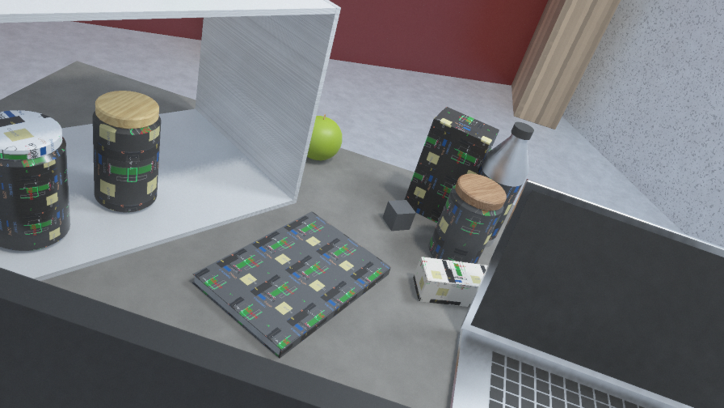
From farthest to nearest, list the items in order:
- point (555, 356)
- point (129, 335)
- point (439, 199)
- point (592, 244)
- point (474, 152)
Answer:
point (439, 199) → point (474, 152) → point (555, 356) → point (592, 244) → point (129, 335)

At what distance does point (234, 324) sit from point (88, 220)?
0.800ft

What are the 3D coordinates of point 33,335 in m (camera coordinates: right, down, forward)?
(-0.195, 0.078, 0.334)

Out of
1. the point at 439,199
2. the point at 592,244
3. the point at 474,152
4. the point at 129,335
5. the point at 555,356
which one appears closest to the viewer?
the point at 129,335

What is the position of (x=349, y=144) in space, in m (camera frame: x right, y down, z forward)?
(-0.066, -0.313, 2.965)

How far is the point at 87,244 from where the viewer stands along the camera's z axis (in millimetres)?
689

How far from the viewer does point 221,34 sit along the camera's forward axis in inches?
35.38

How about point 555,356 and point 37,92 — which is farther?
point 37,92

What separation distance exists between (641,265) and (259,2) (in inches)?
21.16

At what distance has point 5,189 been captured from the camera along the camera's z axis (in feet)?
1.962

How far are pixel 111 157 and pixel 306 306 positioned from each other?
0.302m

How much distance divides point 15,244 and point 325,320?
14.39 inches

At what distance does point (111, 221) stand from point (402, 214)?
16.20 inches

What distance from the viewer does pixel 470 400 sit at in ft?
2.096

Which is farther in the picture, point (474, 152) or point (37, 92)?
point (37, 92)

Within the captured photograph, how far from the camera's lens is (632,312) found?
0.679 metres

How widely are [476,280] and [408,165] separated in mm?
2197

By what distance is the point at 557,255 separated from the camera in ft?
2.204

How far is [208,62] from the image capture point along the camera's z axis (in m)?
0.947

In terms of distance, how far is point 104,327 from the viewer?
32.2cm

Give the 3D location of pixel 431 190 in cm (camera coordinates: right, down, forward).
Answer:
(11.2, -2.2, 90.9)

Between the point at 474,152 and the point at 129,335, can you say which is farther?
the point at 474,152

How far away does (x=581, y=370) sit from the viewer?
0.718 metres
